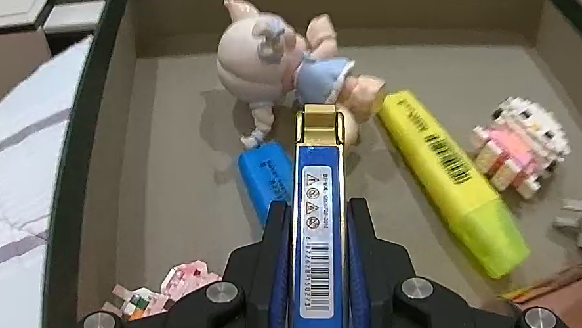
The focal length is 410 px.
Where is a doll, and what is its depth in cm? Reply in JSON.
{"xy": [266, 63], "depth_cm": 16.5}
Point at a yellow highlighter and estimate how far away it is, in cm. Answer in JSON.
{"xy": [474, 211], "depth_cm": 15.4}
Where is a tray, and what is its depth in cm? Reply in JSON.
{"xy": [149, 190], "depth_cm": 16.3}
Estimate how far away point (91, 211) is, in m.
0.124
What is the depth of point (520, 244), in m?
0.145
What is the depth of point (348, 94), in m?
0.164
